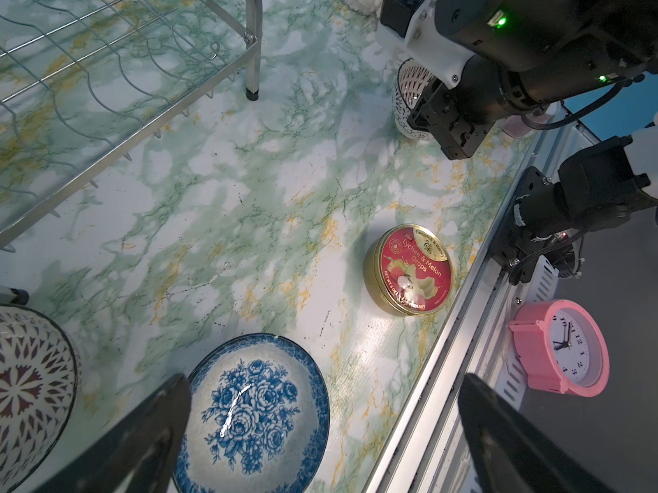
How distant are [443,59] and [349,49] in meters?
0.259

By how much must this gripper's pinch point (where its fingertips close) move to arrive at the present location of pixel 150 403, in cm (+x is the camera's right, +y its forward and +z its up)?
(-4.6, -2.1, 0.5)

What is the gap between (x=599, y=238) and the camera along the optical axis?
500 mm

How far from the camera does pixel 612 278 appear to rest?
0.481 m

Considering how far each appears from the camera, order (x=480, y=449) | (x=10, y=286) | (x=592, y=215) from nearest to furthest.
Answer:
(x=480, y=449) < (x=10, y=286) < (x=592, y=215)

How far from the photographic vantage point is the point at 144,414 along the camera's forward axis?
7.4 centimetres

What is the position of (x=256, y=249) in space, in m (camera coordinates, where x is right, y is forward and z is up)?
(-0.082, 0.307, -0.003)

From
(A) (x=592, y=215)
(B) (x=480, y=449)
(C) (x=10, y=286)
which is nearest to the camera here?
(B) (x=480, y=449)

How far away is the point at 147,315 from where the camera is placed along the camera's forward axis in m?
0.258

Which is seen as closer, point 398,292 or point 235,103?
point 398,292

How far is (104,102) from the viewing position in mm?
294

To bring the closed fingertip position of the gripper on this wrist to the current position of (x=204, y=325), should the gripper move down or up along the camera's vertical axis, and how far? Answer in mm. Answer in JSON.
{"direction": "down", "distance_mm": 27}

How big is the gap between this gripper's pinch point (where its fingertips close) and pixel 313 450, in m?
0.172

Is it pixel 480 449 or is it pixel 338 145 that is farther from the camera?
pixel 338 145

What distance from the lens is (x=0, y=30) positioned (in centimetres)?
27.7

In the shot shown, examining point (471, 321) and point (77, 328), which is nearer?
point (77, 328)

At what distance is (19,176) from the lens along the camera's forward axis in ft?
0.827

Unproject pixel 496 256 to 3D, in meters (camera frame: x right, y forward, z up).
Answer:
(0.239, 0.406, -0.012)

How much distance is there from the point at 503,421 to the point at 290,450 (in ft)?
0.733

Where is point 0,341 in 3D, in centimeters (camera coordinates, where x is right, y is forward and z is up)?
(-24.9, 20.4, -6.7)

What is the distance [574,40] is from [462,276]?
0.281 metres

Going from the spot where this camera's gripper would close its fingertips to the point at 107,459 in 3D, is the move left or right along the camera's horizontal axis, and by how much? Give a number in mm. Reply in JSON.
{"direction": "left", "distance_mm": 46}

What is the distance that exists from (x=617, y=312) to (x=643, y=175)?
0.871 feet

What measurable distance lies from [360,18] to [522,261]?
1.489 feet

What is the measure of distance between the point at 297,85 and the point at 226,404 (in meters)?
0.378

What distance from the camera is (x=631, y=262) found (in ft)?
1.670

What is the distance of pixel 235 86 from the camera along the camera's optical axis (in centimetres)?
35.3
